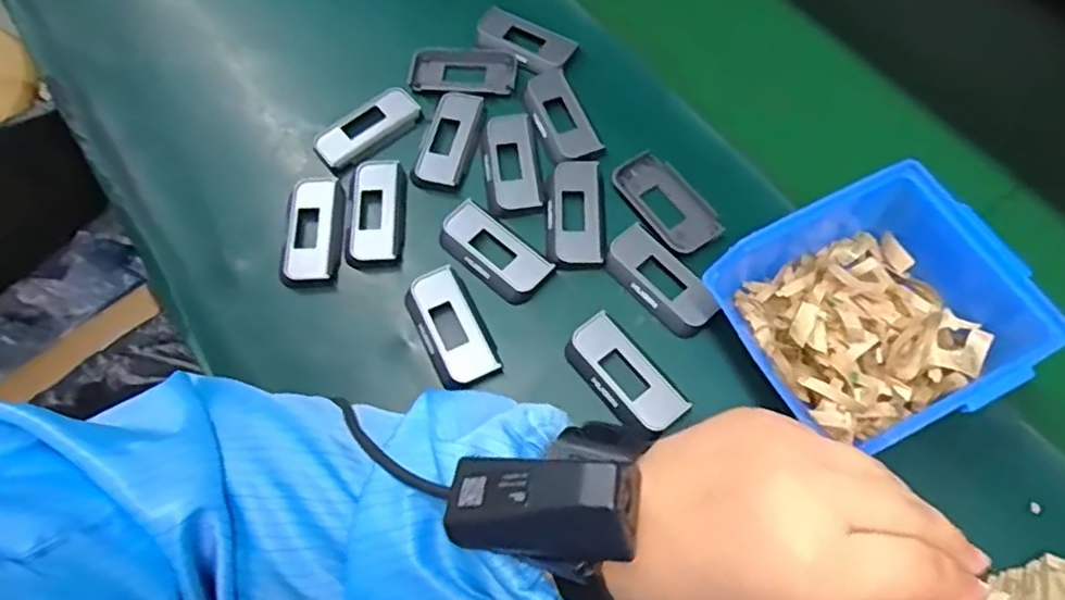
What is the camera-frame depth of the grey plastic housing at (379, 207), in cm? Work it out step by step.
Edges: (380, 160), (373, 265)
Physical span parallel to the image plane ≈ 6.9 cm
Span in the image = √((380 − 373)² + (265 − 160)²) = 105 px
Focal length ≈ 670 px
Depth = focal length × physical span / span in the image = 670 × 6.9 / 105 = 44.0 cm
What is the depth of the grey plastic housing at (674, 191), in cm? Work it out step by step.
Edges: (627, 160), (706, 244)
Physical span parallel to the image plane ≈ 7.3 cm
Span in the image = √((706 − 627)² + (244 − 160)²) = 115 px
Depth = focal length × physical span / span in the image = 670 × 7.3 / 115 = 42.5 cm
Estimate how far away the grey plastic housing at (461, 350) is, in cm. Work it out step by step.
Edges: (422, 275), (476, 382)
Physical span parallel to the image plane ≈ 7.2 cm
Span in the image = √((476 − 422)² + (382 − 275)²) = 120 px
Depth = focal length × physical span / span in the image = 670 × 7.2 / 120 = 40.2 cm
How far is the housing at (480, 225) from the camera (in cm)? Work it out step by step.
Edges: (446, 216), (538, 287)
Physical span parallel to the image plane ≈ 7.3 cm
Span in the image = √((538 − 446)² + (287 − 216)²) = 116 px
Depth = focal length × physical span / span in the image = 670 × 7.3 / 116 = 42.2 cm
